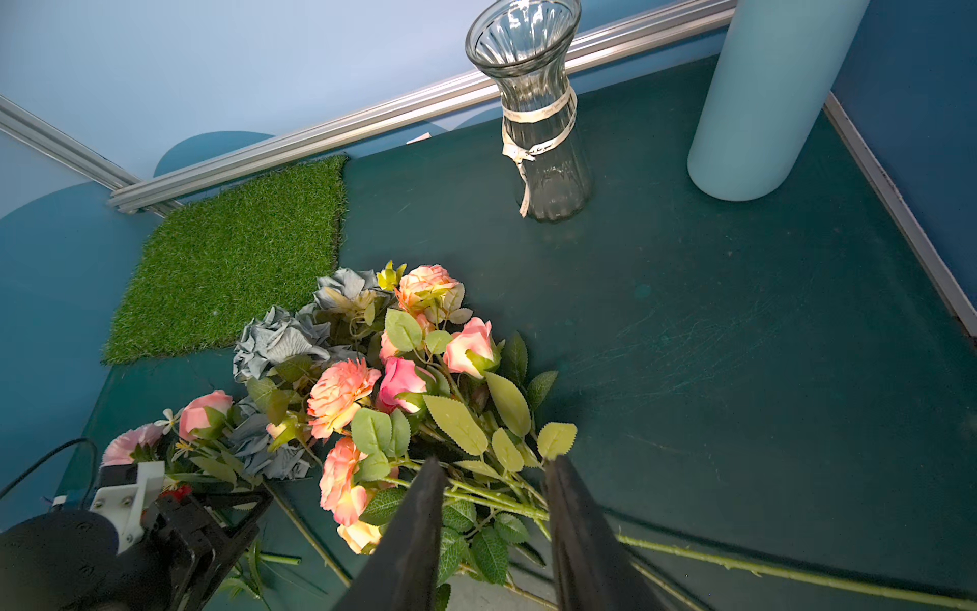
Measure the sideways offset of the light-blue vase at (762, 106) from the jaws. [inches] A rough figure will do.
right 9 in
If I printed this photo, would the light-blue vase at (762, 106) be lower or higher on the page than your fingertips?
higher
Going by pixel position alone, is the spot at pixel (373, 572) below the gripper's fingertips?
yes
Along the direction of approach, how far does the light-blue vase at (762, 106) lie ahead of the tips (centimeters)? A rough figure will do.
27 cm
